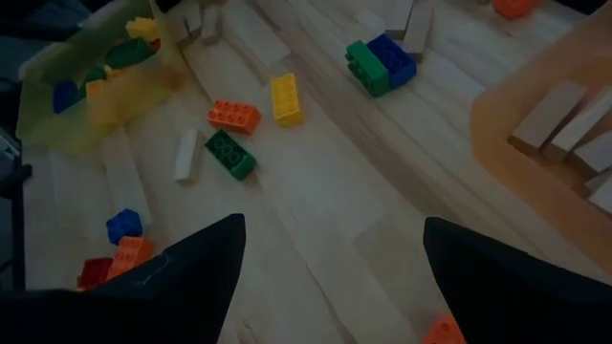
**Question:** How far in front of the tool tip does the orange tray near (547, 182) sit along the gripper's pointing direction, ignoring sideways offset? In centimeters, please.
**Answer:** 12.8 cm.

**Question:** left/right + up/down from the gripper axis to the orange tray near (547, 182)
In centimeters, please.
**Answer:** 17.7 cm right; 3.6 cm down.

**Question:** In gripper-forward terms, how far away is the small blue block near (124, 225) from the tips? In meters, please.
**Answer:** 0.227 m.

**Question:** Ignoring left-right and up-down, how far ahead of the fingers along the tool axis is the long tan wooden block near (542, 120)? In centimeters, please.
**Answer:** 17.8 cm.

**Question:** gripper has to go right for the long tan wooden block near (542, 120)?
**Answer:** Yes.

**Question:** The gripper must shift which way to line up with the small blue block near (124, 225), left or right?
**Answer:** Left.

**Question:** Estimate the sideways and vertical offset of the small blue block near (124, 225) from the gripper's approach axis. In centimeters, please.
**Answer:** 23.1 cm left; 13.1 cm down.

